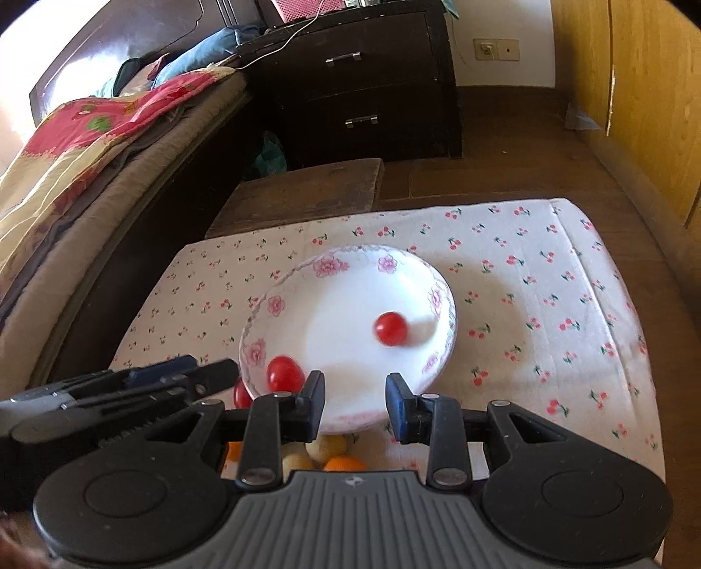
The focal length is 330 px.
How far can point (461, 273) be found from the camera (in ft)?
0.999

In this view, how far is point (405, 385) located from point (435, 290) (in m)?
0.160

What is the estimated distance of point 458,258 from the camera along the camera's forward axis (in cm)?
31.8

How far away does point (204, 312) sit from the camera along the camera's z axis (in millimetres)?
368

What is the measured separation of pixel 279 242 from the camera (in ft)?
1.360

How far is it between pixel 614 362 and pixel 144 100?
0.968m

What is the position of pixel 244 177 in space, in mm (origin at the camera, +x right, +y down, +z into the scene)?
(-279, -327, 758)

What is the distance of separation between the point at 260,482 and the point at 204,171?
0.708m

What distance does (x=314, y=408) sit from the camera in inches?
4.09

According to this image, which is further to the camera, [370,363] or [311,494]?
[370,363]

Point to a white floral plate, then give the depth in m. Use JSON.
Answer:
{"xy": [350, 258], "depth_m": 0.322}

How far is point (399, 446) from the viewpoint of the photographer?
22.1 centimetres

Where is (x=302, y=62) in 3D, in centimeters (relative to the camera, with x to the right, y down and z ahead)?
(-13.5, -64.6, 68.6)

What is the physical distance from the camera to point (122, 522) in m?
0.035

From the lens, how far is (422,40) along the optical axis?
607 mm

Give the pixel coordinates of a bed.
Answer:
(79, 175)

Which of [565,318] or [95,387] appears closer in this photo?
[95,387]

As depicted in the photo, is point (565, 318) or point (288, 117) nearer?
point (565, 318)

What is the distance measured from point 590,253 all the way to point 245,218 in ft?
1.539
